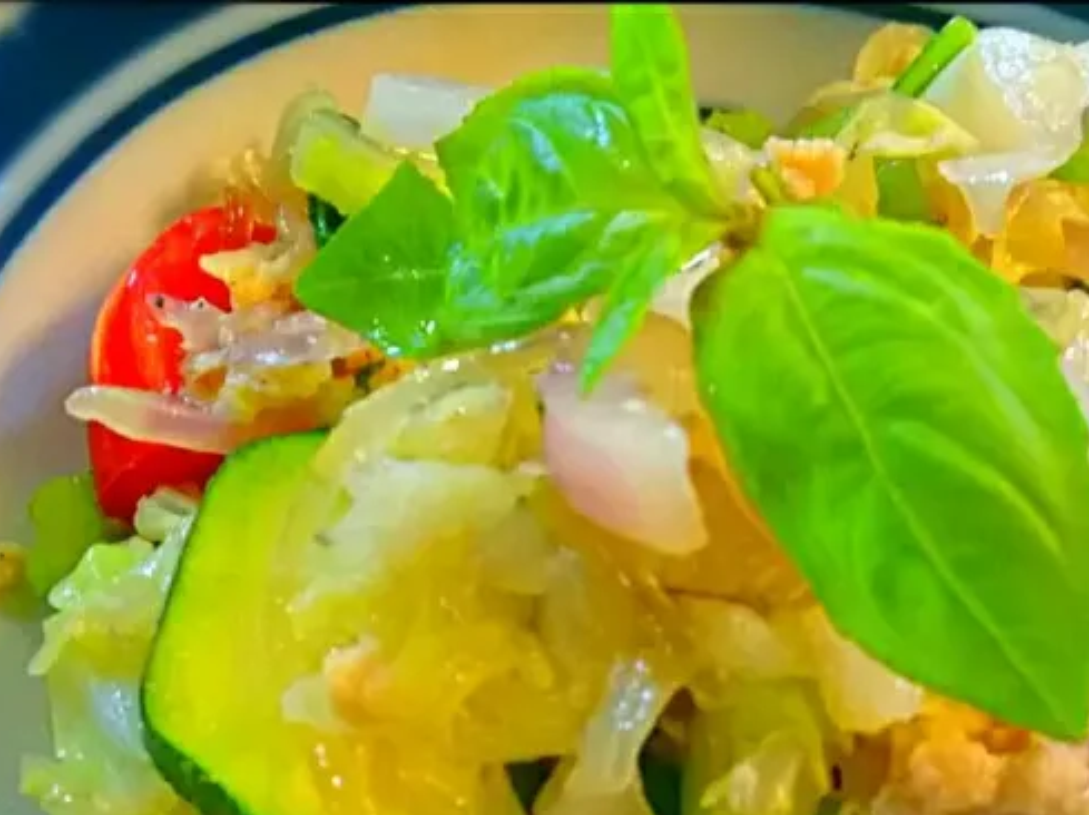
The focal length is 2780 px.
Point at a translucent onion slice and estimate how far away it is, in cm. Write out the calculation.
Position in the image: (622, 462)
Edges: (546, 372), (693, 551)
Span in pixels = √((693 - 546)² + (551 - 372)²) = 232 px
Real span ≈ 1.5 cm
Depth = focal length · real span / span in pixels = 2780 · 1.5 / 232 = 18.0 cm
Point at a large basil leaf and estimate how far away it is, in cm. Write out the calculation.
Position in the image: (914, 455)
Edges: (767, 219), (1083, 731)
Span in pixels = √((1083 - 767)² + (731 - 219)²) = 602 px
Real span ≈ 3.8 cm
Depth = focal length · real span / span in pixels = 2780 · 3.8 / 602 = 17.5 cm
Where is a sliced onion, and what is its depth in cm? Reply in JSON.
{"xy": [1021, 110], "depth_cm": 22.2}
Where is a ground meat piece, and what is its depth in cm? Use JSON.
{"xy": [1014, 787], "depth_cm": 18.3}
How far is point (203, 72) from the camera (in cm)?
23.8
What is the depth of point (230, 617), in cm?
19.2
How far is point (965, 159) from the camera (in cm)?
21.8
